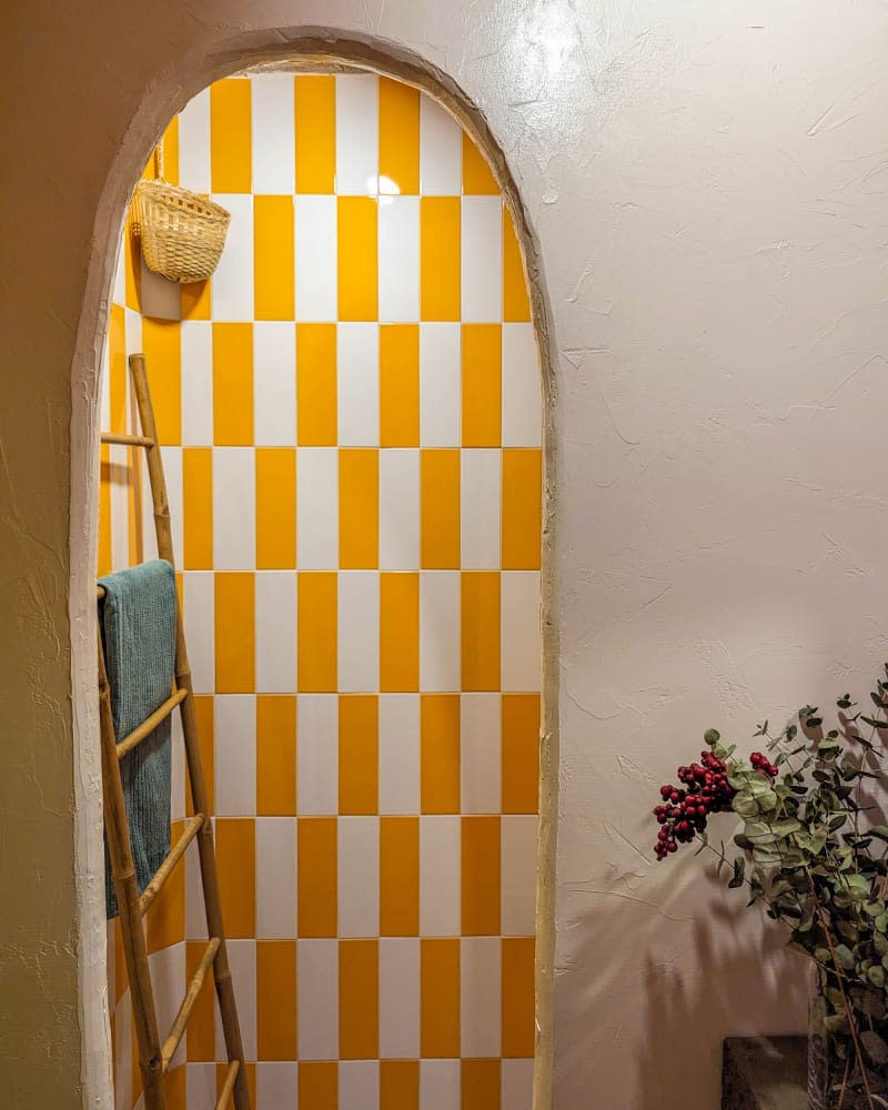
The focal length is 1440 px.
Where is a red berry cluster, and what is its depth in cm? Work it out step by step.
Pixel: (692, 803)
Endpoints: (655, 854), (722, 760)
Size in the image = √((722 − 655)² + (854 − 760)²) = 115 px
True size ≈ 15.2 cm
Depth = focal length × true size / size in the image = 1440 × 15.2 / 115 = 190.3 cm
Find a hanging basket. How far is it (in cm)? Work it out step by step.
Pixel: (178, 229)
Endpoints: (155, 152), (207, 278)
Size in the image = √((207 − 155)² + (278 − 152)²) = 136 px
True size ≈ 26.7 cm
Depth = focal length × true size / size in the image = 1440 × 26.7 / 136 = 282.7 cm
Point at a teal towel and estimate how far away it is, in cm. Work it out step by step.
Pixel: (135, 703)
Endpoints: (142, 563), (142, 889)
Size in the image = 889 − 563 = 326 px
True size ≈ 59.5 cm
Depth = focal length × true size / size in the image = 1440 × 59.5 / 326 = 262.8 cm
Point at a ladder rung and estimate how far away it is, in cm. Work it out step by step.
Pixel: (188, 1003)
Endpoints: (163, 1072), (215, 937)
Size in the image = √((215 − 163)² + (1072 − 937)²) = 145 px
True size ≈ 27.3 cm
Depth = focal length × true size / size in the image = 1440 × 27.3 / 145 = 271.1 cm
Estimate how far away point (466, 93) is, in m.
1.997
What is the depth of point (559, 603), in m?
2.049
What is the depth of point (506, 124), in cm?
200.2
